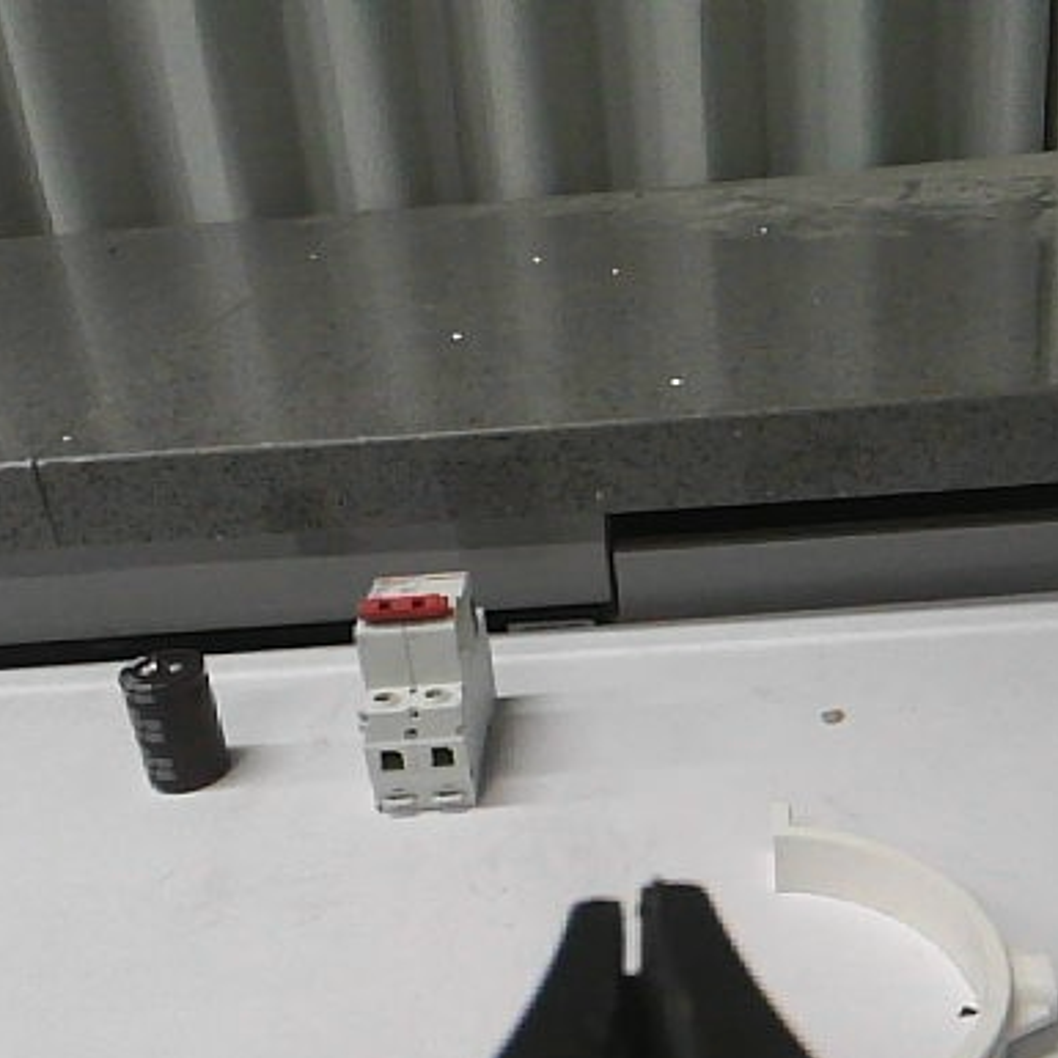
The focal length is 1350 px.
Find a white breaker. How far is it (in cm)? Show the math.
Position in the image: (419, 633)
Edge pixels: (419, 575), (433, 808)
Size in pixels = sqrt((433 - 419)**2 + (808 - 575)**2) = 233 px
Real size ~ 8.3 cm
Distance = focal length * real size / size in pixels = 1350 * 8.3 / 233 = 48.1 cm
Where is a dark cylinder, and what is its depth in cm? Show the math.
Position in the image: (169, 693)
Edge pixels: (156, 652), (193, 790)
Size in pixels = sqrt((193 - 156)**2 + (790 - 652)**2) = 143 px
Real size ~ 5.3 cm
Distance = focal length * real size / size in pixels = 1350 * 5.3 / 143 = 50.0 cm
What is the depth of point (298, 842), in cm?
46.7
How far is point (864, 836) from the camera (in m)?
0.443
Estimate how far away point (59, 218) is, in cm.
109.9
